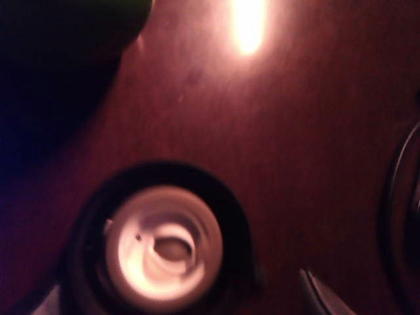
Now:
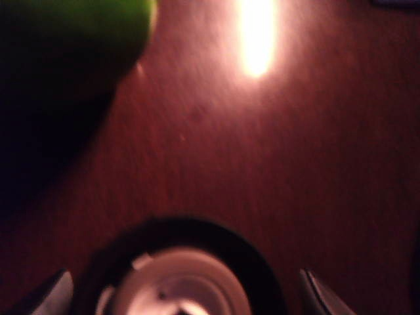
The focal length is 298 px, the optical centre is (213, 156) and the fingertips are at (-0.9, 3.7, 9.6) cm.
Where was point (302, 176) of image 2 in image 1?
[285, 132]
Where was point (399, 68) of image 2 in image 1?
[373, 35]
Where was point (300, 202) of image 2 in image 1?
[283, 154]
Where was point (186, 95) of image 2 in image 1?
[182, 62]
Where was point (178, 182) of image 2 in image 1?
[177, 137]
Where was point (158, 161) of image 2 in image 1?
[159, 119]
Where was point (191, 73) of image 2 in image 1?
[186, 43]
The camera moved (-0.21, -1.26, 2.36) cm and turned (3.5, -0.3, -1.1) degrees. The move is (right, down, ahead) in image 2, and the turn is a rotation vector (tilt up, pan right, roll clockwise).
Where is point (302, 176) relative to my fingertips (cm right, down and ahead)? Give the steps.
Match in image 1: (285, 132)
Lens distortion: small
Without the rotation = (285, 132) rotated by (-3.5, 0.3, 1.1) degrees = (287, 152)
Parallax in y = 152 - 176 = -24 px
Pixels from centre = 152 - 156 = -4 px
Depth = (focal length * move down - pixels from centre * move ahead) / parallax = (298 * (-1.26) - (-4) * 2.36) / (-24) = (-375.48 - (-9.44)) / (-24) = -366.04 / (-24) = 15.3 cm
Right of the camera = (x - centre x) * depth / focal length = (302 - 213) * 15.3 / 298 = 4.6 cm
Down from the camera = (y - centre y) * depth / focal length = (176 - 156) * 15.3 / 298 = 1.0 cm
From the fingertips = (right, down, depth) - fingertips = (4.6, 1.0, 15.3) - (-0.9, 3.7, 9.6) = (5.5, -2.7, 5.7) cm
Would the fingertips close on that exact spot? no
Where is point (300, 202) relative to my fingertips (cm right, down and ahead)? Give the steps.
Match in image 1: (283, 154)
Lens distortion: small
Without the rotation = (283, 154) rotated by (-3.5, 0.3, 1.1) degrees = (285, 174)
Parallax in y = 174 - 202 = -28 px
Pixels from centre = 174 - 156 = 18 px
Depth = (focal length * move down - pixels from centre * move ahead) / parallax = (298 * (-1.26) - 18 * 2.36) / (-28) = (-375.48 - 42.48) / (-28) = -417.96 / (-28) = 14.9 cm
Right of the camera = (x - centre x) * depth / focal length = (300 - 213) * 14.9 / 298 = 4.3 cm
Down from the camera = (y - centre y) * depth / focal length = (202 - 156) * 14.9 / 298 = 2.3 cm
From the fingertips = (right, down, depth) - fingertips = (4.3, 2.3, 14.9) - (-0.9, 3.7, 9.6) = (5.2, -1.4, 5.3) cm
Would the fingertips close on that exact spot? no
